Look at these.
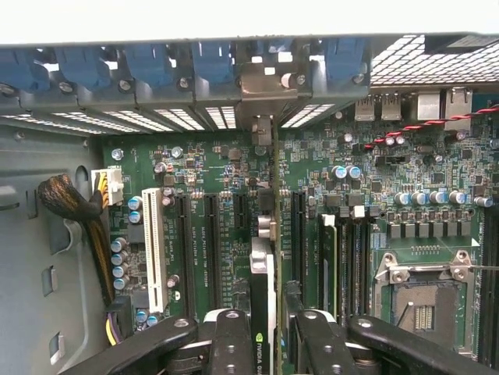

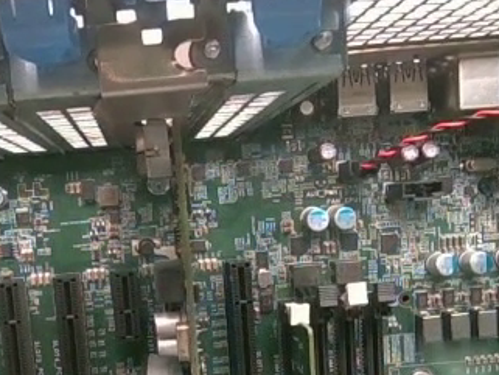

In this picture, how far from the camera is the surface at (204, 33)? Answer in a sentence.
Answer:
That's 11.6 centimeters.
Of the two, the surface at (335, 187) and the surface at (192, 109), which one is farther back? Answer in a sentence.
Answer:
The surface at (335, 187) sits farther back.
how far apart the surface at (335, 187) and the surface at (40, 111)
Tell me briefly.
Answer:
Estimated: 13.3 centimeters.
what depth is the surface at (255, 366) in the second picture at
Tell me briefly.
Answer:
Depth: 22.2 centimeters.
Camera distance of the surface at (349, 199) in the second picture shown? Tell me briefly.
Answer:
About 23.4 centimeters.
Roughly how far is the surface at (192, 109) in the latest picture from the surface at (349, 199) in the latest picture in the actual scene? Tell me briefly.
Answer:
Looks like 10.6 centimeters.
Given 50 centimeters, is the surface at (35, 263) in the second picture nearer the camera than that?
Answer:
Yes.
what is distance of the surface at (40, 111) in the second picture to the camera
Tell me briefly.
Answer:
Around 12.3 centimeters.
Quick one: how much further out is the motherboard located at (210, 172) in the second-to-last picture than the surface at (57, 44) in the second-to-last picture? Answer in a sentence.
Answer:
My estimate is 15.2 centimeters.
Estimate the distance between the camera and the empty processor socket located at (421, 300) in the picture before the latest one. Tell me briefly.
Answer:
Roughly 23.0 centimeters.
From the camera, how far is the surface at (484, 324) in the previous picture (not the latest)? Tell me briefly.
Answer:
About 23.4 centimeters.
